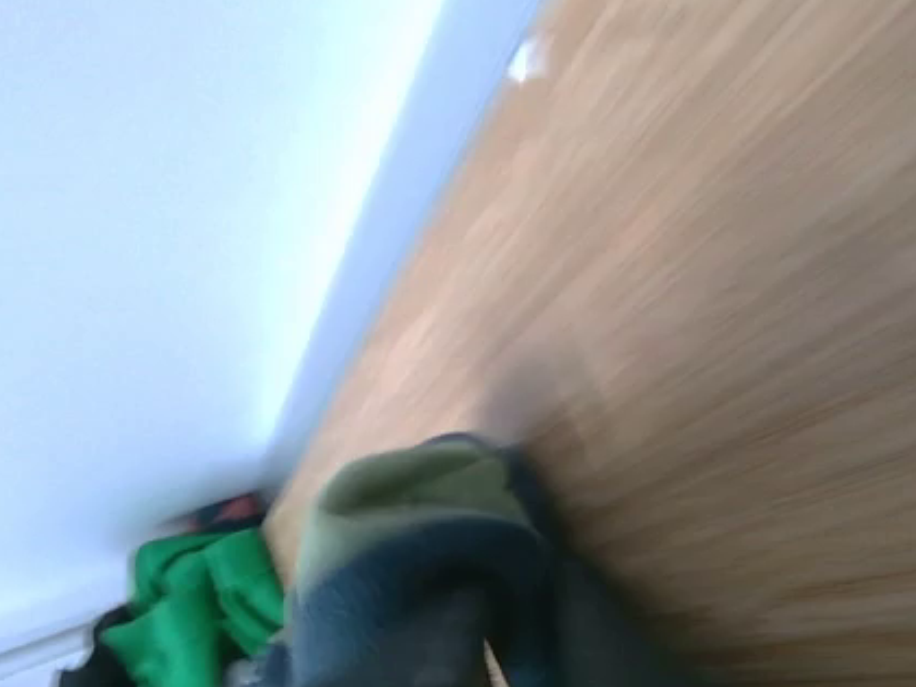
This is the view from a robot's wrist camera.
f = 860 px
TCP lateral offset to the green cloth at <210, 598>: left by 16.8 cm
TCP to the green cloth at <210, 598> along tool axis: 14.6 cm
